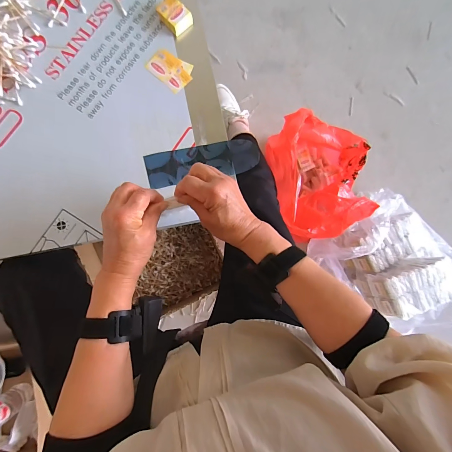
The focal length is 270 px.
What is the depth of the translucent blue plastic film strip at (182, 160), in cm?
47.5
